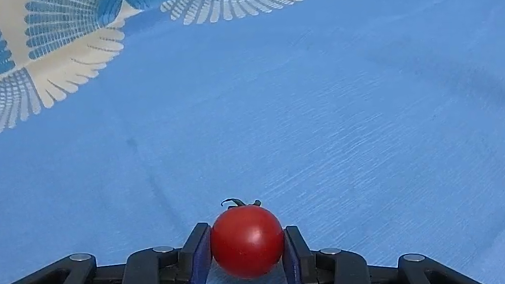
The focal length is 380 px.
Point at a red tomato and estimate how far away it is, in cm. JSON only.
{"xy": [246, 236], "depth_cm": 12.6}
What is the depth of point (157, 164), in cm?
23.0
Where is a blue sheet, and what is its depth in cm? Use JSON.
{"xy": [457, 110], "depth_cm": 21.9}
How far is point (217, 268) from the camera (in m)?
0.164
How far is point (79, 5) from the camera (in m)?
0.418
